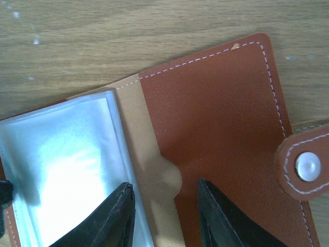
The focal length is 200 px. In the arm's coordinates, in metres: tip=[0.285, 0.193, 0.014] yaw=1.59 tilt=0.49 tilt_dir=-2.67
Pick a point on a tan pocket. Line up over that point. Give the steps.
Tan pocket: at (154, 169)
Where the gripper would land: (169, 189)
Error right in the image ≈ -0.008 m
Error up in the image ≈ 0.010 m
Image right, in the arm's axes = (cos(yaw), sin(yaw)) = (cos(1.59), sin(1.59)) = (-0.019, 1.000)
Image up, in the arm's axes = (-sin(yaw), cos(yaw)) = (-1.000, -0.019)
Move = error right × image right + error up × image up = -0.008 × (-0.019, 1.000) + 0.010 × (-1.000, -0.019) = (-0.010, -0.008) m
Goal = tip + move = (0.285, 0.193) + (-0.010, -0.008) = (0.275, 0.185) m
Length of the move = √((-0.010)² + (-0.008)²) = 0.013 m
Lined up before the move (within 0.02 m)? 0.013 < 0.02, so yes
